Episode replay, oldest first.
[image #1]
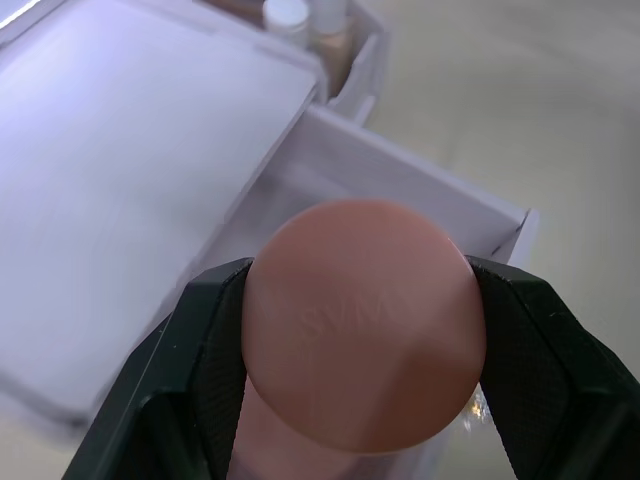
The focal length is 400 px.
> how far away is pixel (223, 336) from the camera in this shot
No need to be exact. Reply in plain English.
3 in or so.
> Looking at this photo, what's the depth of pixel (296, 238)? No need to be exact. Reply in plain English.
About 3 in from the camera.
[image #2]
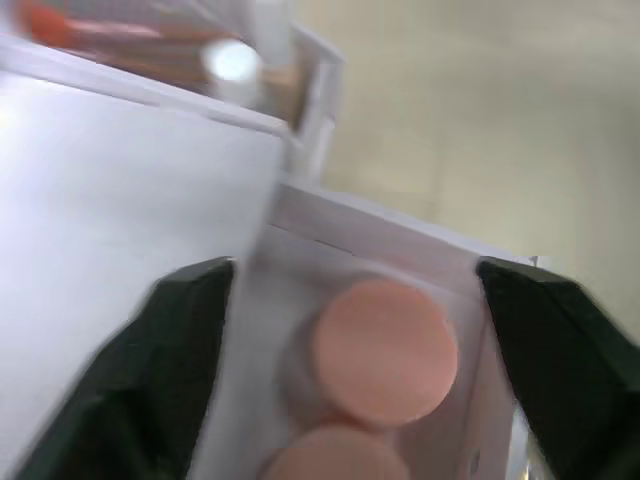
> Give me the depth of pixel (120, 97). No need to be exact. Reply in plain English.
It's 6 in away.
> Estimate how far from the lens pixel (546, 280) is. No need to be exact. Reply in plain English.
That's 3 in.
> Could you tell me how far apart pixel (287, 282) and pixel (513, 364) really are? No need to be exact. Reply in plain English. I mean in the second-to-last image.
About 2 in.
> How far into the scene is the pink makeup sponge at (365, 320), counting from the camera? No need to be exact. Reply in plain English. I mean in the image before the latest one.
Roughly 3 in from the viewpoint.
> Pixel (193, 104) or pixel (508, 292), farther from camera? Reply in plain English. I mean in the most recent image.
Pixel (193, 104) is deeper.
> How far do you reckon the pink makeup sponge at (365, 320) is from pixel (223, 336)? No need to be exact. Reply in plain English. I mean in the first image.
Just about 1 in.
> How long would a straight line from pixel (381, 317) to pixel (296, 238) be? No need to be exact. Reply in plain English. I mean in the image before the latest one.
Around 1 in, point to point.
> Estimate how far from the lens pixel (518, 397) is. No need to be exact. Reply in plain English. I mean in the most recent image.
Approximately 3 in.
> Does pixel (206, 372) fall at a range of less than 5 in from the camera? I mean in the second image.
yep
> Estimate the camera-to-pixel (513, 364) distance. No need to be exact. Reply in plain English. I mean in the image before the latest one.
Around 3 in.
